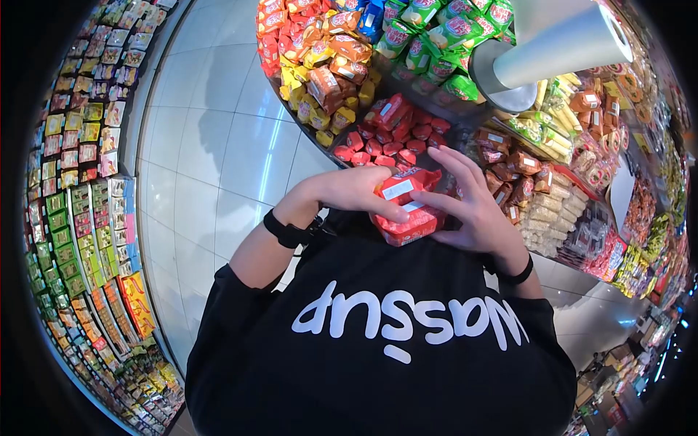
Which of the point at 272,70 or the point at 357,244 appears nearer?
the point at 357,244

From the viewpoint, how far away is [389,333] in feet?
0.570

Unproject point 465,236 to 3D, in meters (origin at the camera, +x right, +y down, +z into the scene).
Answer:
(0.140, 0.027, 0.284)

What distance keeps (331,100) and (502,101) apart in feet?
1.266

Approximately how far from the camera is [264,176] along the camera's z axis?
4.169 m

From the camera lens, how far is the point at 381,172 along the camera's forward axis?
300mm

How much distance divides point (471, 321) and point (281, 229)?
25.9cm

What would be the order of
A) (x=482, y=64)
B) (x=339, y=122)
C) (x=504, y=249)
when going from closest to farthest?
(x=504, y=249)
(x=482, y=64)
(x=339, y=122)

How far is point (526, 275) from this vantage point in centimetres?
28.3

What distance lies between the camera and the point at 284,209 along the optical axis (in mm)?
286

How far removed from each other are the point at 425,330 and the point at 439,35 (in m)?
0.449

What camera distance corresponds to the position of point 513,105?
0.354 meters

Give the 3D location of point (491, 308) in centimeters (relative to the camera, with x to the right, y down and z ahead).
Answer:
(14.4, 10.3, 20.7)

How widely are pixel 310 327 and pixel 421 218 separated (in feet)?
0.599

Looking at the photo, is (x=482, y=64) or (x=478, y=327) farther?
(x=482, y=64)

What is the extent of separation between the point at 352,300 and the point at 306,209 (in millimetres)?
137

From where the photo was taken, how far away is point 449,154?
10.05 inches

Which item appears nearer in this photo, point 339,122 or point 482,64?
point 482,64

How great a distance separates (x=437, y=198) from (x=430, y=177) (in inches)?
1.64

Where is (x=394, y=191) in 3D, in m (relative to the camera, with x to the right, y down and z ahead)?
(0.041, -0.034, 0.294)

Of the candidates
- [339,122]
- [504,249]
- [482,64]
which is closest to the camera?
[504,249]

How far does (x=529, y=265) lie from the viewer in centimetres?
28.6

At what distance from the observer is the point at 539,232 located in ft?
2.124
